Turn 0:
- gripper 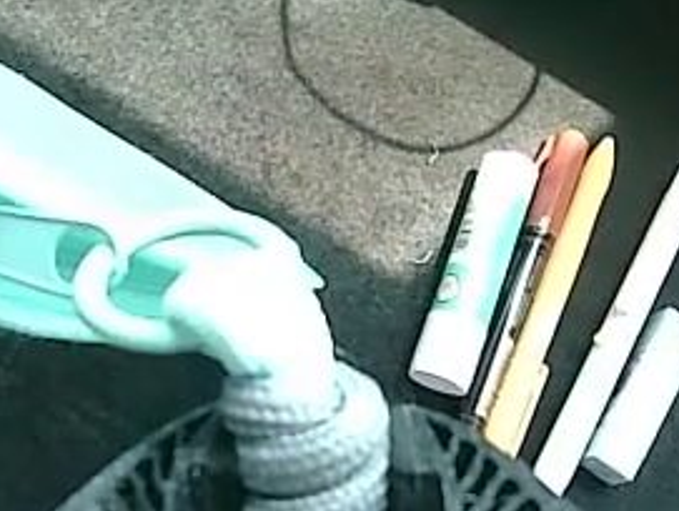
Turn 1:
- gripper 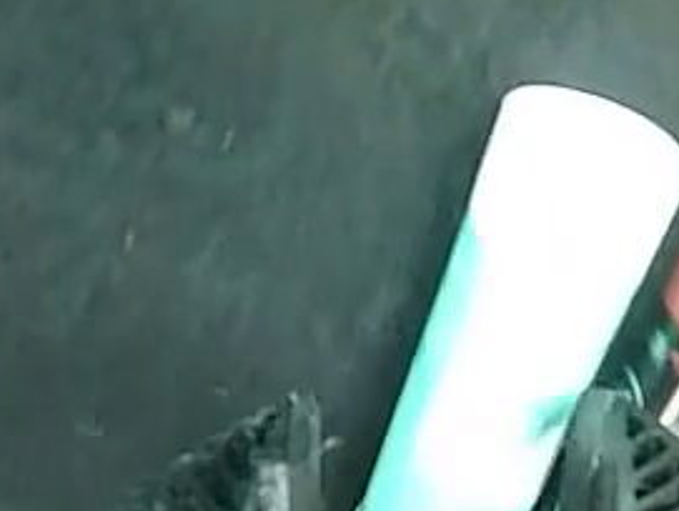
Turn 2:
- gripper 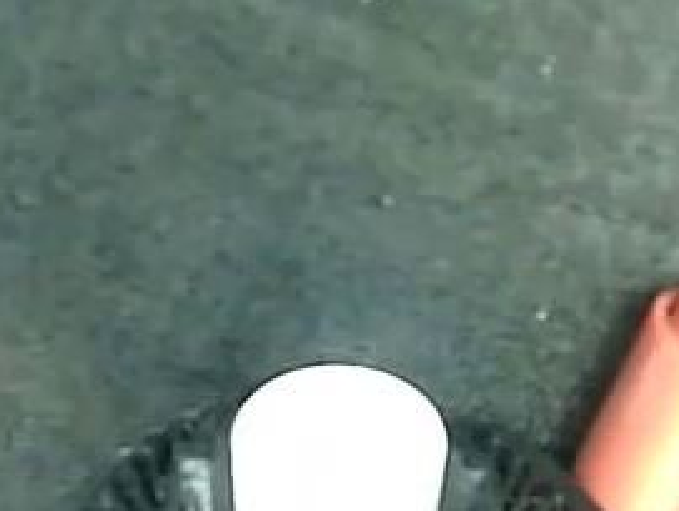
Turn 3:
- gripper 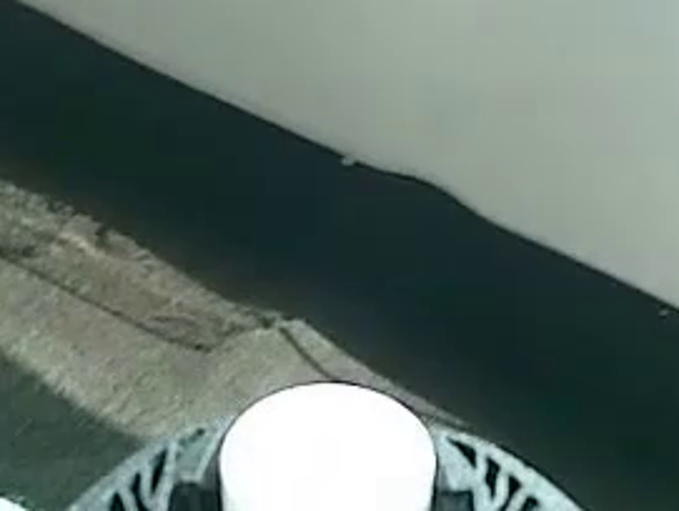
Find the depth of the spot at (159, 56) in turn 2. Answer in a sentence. The z-distance from the camera to the spot at (159, 56) in turn 2 is 115 millimetres.
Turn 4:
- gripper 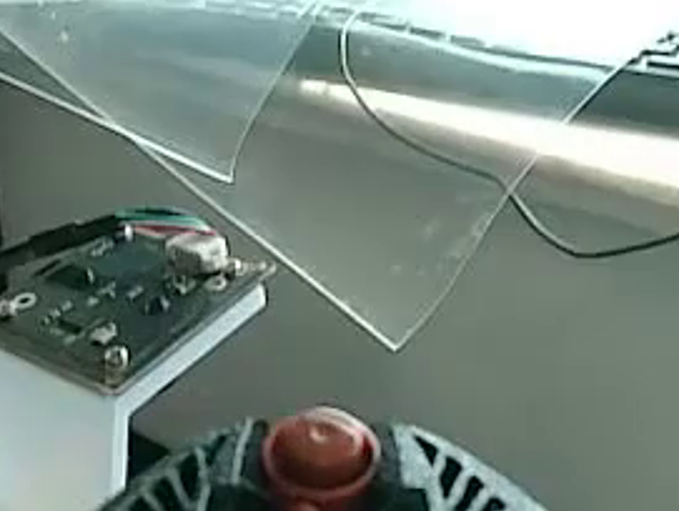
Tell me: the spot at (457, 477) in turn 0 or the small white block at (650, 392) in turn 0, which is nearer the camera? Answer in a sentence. Between the spot at (457, 477) in turn 0 and the small white block at (650, 392) in turn 0, the one closer to the camera is the spot at (457, 477) in turn 0.
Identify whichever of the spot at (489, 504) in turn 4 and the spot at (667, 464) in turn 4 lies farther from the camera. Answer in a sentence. For the spot at (489, 504) in turn 4 versus the spot at (667, 464) in turn 4, the deeper object is the spot at (667, 464) in turn 4.
